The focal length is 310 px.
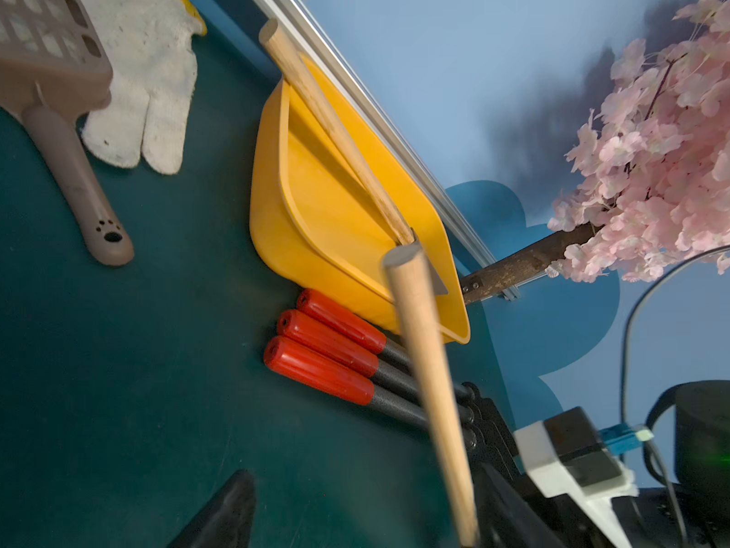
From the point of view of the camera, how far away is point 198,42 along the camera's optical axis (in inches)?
12.38

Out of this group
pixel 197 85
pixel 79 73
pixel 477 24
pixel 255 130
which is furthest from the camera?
pixel 477 24

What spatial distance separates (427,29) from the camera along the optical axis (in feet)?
1.314

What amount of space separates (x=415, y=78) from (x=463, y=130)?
0.120 m

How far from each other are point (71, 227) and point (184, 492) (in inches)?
5.92

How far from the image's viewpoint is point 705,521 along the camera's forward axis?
189 mm

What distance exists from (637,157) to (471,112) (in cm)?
22.1

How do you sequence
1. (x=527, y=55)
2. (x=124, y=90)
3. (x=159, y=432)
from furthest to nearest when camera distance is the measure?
(x=527, y=55), (x=124, y=90), (x=159, y=432)

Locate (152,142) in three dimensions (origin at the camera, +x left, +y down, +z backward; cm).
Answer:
(15.1, -8.6, -22.4)

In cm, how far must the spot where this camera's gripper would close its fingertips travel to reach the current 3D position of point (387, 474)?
24.0

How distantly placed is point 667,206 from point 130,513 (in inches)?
23.66

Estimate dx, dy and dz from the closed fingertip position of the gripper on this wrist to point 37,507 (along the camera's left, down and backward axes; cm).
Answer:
(13.8, 3.4, -2.9)

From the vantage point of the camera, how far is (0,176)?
157 millimetres

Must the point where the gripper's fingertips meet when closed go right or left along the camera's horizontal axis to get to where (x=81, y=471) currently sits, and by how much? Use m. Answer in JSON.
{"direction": "left", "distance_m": 0.131}

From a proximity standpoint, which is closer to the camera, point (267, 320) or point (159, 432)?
point (159, 432)

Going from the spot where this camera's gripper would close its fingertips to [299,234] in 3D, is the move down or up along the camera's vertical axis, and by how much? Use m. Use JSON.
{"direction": "up", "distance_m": 0.083}

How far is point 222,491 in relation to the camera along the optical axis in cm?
7.6

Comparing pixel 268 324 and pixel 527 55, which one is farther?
pixel 527 55

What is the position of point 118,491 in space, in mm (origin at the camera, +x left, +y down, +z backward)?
(121, 100, -141)

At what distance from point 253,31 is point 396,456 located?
1.527 ft

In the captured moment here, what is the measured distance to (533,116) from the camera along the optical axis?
0.506m

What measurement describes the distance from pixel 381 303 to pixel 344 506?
0.554 ft

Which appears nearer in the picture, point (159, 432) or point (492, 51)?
point (159, 432)

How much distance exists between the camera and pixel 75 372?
0.147 meters

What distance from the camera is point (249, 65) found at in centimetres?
36.8

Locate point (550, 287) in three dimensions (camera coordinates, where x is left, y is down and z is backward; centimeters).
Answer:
(-48.8, 3.8, -80.9)

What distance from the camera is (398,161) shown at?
1.531 ft
